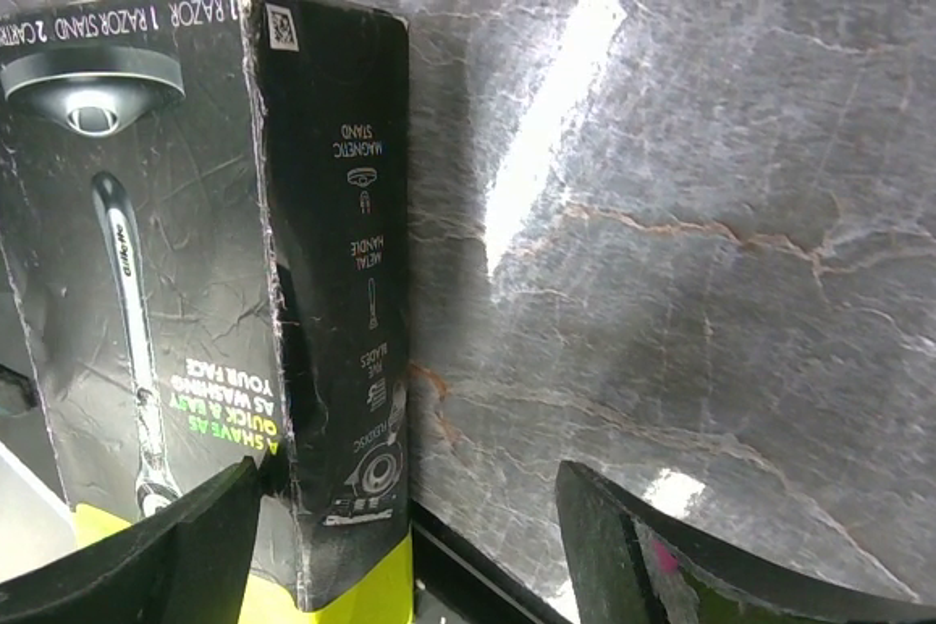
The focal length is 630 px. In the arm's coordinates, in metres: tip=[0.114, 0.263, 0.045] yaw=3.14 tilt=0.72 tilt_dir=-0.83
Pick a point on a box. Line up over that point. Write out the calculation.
Box: at (198, 186)
Going straight down, the gripper lands at: (473, 425)
Offset right in the image ≈ -0.039 m
Offset up in the image ≈ 0.066 m
Image right, in the arm's axes = (cos(yaw), sin(yaw)) = (cos(3.14), sin(3.14)) = (-1.000, 0.002)
Image up, in the arm's axes = (-sin(yaw), cos(yaw)) = (-0.002, -1.000)
Move = offset right × image right + offset up × image up = -0.039 × (-1.000, 0.002) + 0.066 × (-0.002, -1.000) = (0.039, -0.066) m
New position = tip + move = (0.114, 0.263) + (0.039, -0.066) = (0.153, 0.197) m
Distance to move = √(0.039² + (-0.066)²) = 0.077 m
Lined up before the move (within 0.02 m)? 0.077 ≥ 0.02, so no
